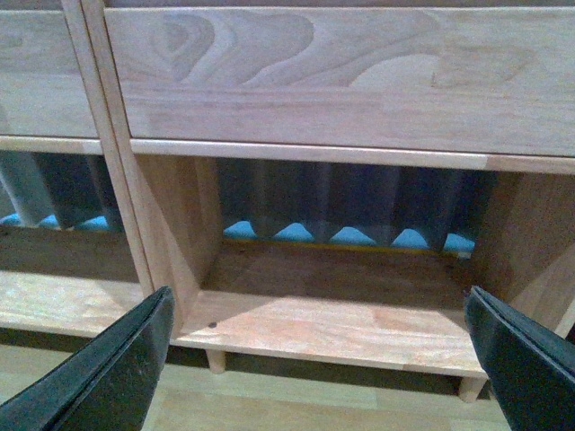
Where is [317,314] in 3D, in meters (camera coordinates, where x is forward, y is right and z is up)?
(0.689, 0.057, -0.183)

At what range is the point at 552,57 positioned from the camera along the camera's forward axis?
0.317 meters

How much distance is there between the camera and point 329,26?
0.324 metres

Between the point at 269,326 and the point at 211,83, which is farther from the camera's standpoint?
the point at 269,326

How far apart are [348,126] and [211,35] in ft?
0.529

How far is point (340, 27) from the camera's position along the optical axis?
32.3cm

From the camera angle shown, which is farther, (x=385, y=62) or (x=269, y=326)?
(x=269, y=326)

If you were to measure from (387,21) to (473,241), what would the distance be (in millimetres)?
637

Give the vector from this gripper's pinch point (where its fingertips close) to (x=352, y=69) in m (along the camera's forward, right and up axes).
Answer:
(0.242, 0.054, 0.167)

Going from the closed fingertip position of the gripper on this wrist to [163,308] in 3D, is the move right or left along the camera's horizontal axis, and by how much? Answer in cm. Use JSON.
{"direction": "left", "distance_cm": 4.0}

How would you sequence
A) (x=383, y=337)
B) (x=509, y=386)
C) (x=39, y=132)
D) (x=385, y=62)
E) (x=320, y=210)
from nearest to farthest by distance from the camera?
(x=509, y=386)
(x=385, y=62)
(x=39, y=132)
(x=383, y=337)
(x=320, y=210)

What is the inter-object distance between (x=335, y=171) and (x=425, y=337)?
0.367m

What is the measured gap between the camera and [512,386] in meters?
0.083

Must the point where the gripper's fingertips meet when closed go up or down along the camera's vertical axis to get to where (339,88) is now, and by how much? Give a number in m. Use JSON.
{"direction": "up", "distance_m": 0.153}

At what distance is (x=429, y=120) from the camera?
14.25 inches

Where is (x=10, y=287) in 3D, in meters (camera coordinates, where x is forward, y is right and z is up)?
(0.765, -0.599, -0.147)

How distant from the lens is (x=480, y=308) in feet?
0.312

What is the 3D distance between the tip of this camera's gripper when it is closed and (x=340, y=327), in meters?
0.594

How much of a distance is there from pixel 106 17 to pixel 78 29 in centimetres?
3.2

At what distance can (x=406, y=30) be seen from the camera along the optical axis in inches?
12.50

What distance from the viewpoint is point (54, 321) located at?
685mm

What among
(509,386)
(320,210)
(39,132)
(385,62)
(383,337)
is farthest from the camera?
(320,210)

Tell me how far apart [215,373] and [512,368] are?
0.738 m

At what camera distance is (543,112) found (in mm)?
346

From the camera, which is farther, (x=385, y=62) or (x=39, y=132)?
(x=39, y=132)

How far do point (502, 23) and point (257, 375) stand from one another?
692mm

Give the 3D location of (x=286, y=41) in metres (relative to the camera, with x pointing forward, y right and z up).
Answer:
(0.337, -0.002, 0.168)
